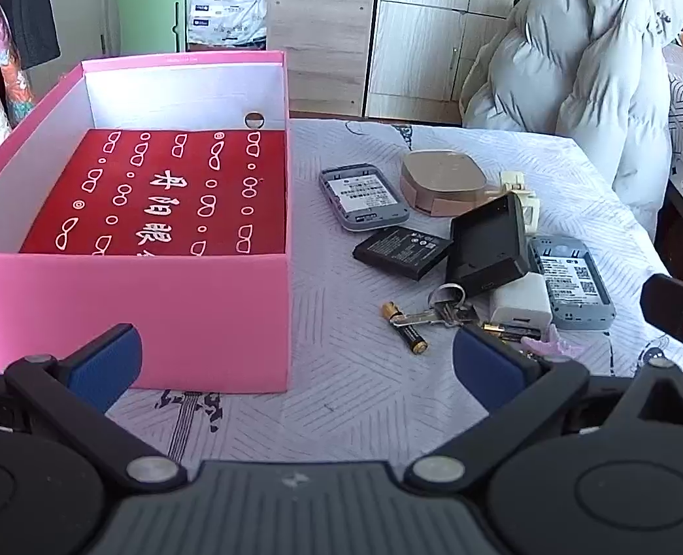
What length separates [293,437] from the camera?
0.261 m

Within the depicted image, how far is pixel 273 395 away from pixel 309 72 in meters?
1.955

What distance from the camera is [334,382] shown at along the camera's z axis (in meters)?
0.288

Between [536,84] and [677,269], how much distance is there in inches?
20.21

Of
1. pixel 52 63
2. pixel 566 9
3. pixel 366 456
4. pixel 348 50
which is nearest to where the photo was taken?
pixel 366 456

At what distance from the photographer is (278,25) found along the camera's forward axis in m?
1.833

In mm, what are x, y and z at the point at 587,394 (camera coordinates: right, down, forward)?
(46, 23, 81)

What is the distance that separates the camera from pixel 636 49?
69.4cm

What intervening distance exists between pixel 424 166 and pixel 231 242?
0.189 metres

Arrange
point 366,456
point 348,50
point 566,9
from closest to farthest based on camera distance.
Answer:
point 366,456 → point 566,9 → point 348,50

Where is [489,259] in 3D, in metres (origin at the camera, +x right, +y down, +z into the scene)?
(0.102, -0.011, 0.326)

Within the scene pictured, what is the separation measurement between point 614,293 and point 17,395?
1.311 feet

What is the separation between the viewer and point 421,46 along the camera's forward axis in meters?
1.882

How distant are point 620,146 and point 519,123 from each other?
312 millimetres

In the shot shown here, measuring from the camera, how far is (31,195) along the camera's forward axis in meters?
0.311

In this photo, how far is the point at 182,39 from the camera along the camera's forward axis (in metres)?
2.111

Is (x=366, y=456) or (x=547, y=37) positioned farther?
(x=547, y=37)

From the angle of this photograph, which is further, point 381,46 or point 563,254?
point 381,46

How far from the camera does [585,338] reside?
12.60 inches

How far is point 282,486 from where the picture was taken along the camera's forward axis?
0.059 meters

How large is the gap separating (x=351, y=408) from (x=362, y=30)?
1916mm

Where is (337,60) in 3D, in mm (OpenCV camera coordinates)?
(-4, -924, 1944)
